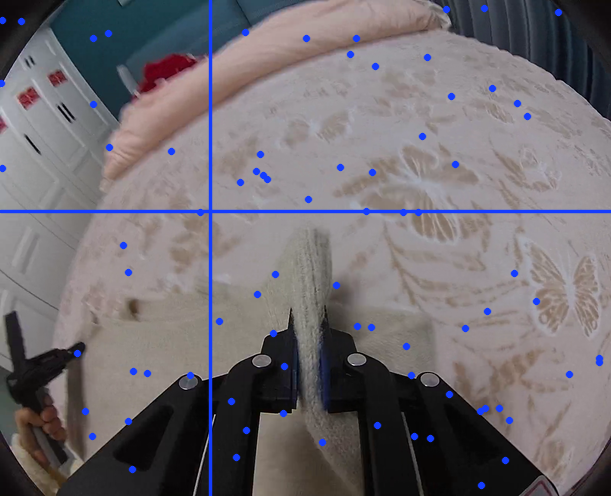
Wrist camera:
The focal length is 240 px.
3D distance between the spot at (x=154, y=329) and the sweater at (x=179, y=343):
5.4 cm
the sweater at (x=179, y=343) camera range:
19.9 cm
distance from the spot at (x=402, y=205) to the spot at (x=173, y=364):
26.8 cm
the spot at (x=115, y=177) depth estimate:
75.5 cm
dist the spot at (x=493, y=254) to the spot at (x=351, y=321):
12.9 cm
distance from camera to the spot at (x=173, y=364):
18.8 cm
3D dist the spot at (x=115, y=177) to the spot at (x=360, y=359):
117.4 cm
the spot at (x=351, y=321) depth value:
16.3 cm
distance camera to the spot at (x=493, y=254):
14.8 cm
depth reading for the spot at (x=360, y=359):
7.8 cm
